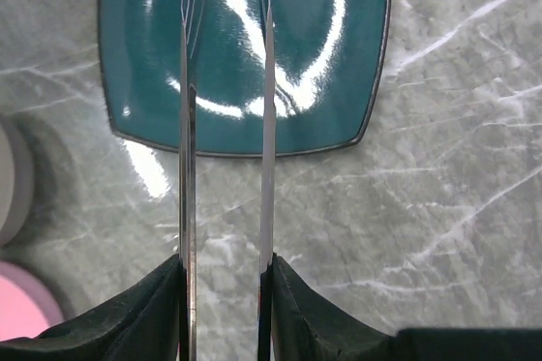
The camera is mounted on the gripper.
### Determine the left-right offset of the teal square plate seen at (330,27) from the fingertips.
Right by 6.2 cm

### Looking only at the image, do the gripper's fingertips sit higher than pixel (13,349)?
Yes

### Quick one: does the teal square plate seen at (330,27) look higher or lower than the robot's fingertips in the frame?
Higher

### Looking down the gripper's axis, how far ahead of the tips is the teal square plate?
About 16.5 cm

